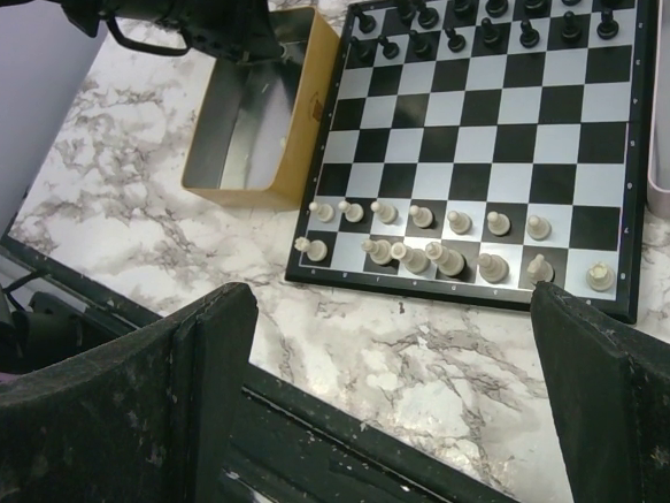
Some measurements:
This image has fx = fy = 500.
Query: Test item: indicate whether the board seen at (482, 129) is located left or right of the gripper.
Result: right
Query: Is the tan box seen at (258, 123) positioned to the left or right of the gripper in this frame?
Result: left
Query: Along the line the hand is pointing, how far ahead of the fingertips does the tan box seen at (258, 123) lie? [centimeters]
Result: 33.8 cm
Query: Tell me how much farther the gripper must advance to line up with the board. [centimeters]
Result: 23.4 cm
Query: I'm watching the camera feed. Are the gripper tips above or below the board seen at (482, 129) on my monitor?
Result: below
